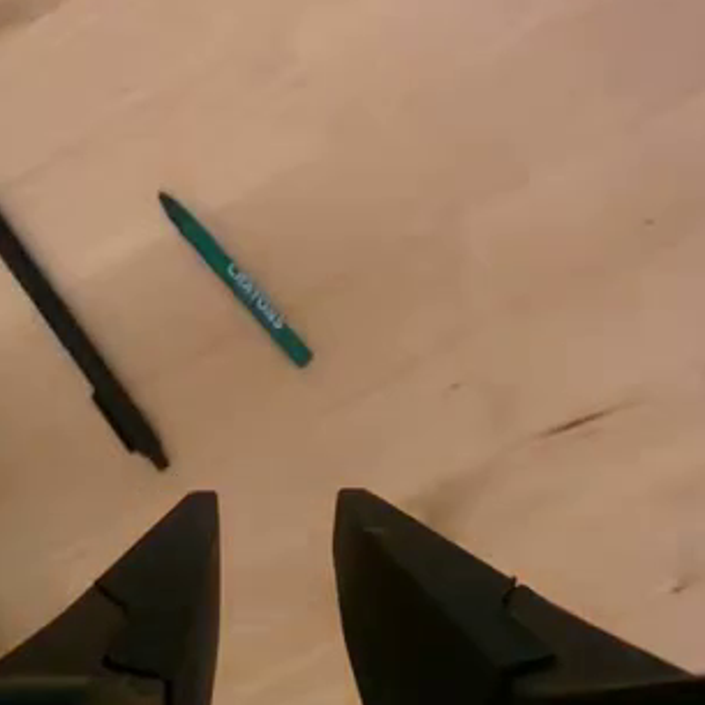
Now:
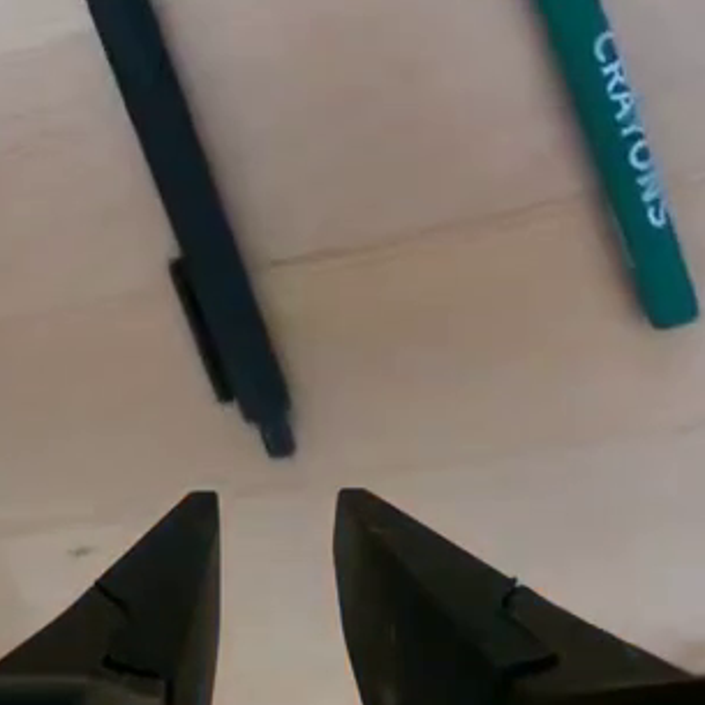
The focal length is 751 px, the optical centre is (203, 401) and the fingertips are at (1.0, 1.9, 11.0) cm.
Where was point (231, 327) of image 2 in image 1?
[125, 415]
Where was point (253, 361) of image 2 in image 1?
[140, 429]
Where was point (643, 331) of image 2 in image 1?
[295, 372]
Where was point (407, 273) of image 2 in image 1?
[192, 373]
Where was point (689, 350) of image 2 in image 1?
[318, 375]
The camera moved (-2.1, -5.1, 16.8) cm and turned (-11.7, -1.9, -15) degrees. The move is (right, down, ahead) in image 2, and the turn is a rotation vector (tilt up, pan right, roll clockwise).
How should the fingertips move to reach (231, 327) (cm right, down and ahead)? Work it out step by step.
Same point in image 1: (125, 415)
Lens distortion: small
With the camera's turn undone = (125, 415) rotated by (11.7, 1.9, 15) degrees = (168, 244)
Parallax in y = 244 - 327 = -83 px
Pixels from centre = 244 - 401 = -157 px
Depth = (focal length * move down - pixels from centre * move ahead) / parallax = (751 * (-5.1) - (-157) * 16.8) / (-83) = (-3830.1 - (-2637.6)) / (-83) = -1192.5 / (-83) = 14.4 cm
Right of the camera = (x - centre x) * depth / focal length = (231 - 203) * 14.4 / 751 = 0.5 cm
Down from the camera = (y - centre y) * depth / focal length = (327 - 401) * 14.4 / 751 = -1.4 cm
From the fingertips = (right, down, depth) - fingertips = (0.5, -1.4, 14.4) - (1.0, 1.9, 11.0) = (-0.5, -3.3, 3.4) cm
Would the fingertips close on that exact spot? no
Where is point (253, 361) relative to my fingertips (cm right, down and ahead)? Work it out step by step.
Same point in image 1: (140, 429)
Lens distortion: small
With the camera's turn undone = (140, 429) rotated by (11.7, 1.9, 15) degrees = (179, 262)
Parallax in y = 262 - 361 = -99 px
Pixels from centre = 262 - 401 = -139 px
Depth = (focal length * move down - pixels from centre * move ahead) / parallax = (751 * (-5.1) - (-139) * 16.8) / (-99) = (-3830.1 - (-2335.2)) / (-99) = -1494.9 / (-99) = 15.1 cm
Right of the camera = (x - centre x) * depth / focal length = (253 - 203) * 15.1 / 751 = 1.0 cm
Down from the camera = (y - centre y) * depth / focal length = (361 - 401) * 15.1 / 751 = -0.8 cm
From the fingertips = (right, down, depth) - fingertips = (1.0, -0.8, 15.1) - (1.0, 1.9, 11.0) = (0.0, -2.7, 4.1) cm
Would the fingertips close on that exact spot? no
